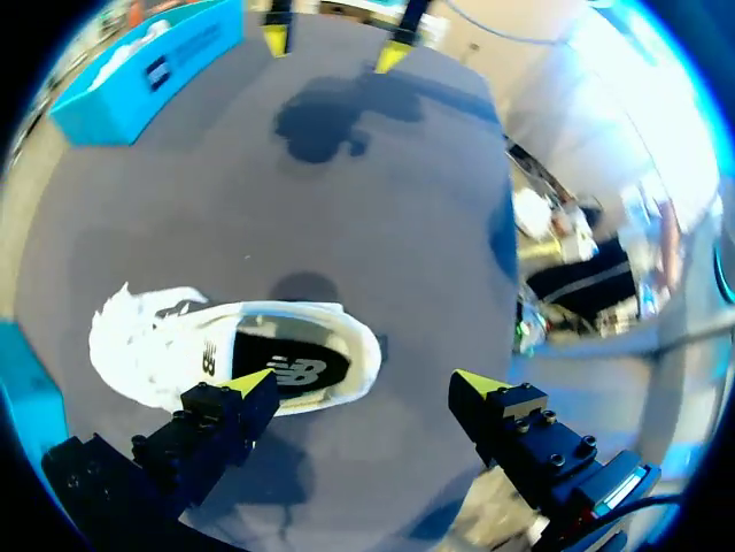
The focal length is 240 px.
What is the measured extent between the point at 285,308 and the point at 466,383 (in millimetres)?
115

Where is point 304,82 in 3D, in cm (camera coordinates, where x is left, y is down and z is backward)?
(10.2, -33.2, -29.5)

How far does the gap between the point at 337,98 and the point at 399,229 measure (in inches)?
9.61

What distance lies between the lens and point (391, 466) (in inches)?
8.73

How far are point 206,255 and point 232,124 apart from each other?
19.4 centimetres

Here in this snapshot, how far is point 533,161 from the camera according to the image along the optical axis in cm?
166.9

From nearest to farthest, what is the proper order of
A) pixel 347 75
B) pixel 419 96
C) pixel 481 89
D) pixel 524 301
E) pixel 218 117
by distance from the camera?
pixel 218 117 < pixel 347 75 < pixel 419 96 < pixel 481 89 < pixel 524 301

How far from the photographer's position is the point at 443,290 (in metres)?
0.283

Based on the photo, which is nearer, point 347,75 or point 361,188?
point 361,188

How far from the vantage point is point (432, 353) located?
0.863 ft

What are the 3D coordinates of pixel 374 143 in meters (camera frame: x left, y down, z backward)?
(-0.013, -0.193, -0.301)

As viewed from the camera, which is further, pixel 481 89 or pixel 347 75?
pixel 481 89

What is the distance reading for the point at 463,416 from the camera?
8.5cm

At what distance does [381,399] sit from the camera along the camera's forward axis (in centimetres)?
23.7

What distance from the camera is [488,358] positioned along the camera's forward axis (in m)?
0.284

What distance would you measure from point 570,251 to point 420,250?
219.4cm

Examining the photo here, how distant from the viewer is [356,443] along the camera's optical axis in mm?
219

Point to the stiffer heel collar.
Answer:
(358, 345)
